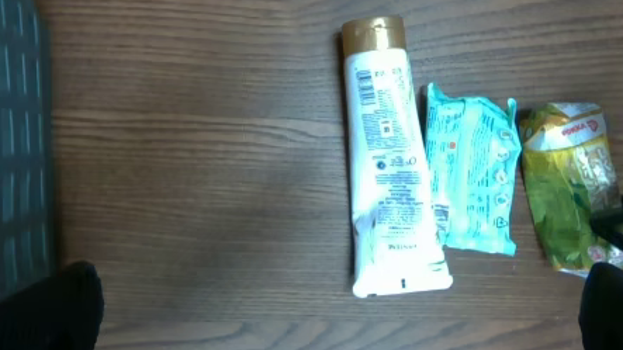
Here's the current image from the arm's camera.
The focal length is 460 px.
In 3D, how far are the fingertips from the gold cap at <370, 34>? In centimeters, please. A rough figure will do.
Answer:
26 centimeters
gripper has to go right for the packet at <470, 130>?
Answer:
yep
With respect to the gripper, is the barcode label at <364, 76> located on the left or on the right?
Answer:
right
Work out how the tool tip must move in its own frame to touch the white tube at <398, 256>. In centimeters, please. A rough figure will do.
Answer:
right: 5 centimeters, down: 16 centimeters, forward: 19 centimeters
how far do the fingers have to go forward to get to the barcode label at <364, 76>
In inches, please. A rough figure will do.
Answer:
10 inches
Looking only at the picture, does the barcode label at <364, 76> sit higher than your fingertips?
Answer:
yep
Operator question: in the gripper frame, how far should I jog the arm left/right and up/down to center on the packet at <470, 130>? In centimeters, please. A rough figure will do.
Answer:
right: 11 centimeters, down: 9 centimeters
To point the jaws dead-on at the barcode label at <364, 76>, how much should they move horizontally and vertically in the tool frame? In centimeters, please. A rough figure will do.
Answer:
right: 2 centimeters, down: 4 centimeters
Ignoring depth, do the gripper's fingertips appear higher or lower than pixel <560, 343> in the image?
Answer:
higher
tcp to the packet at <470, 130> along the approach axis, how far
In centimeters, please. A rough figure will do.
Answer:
25 centimeters
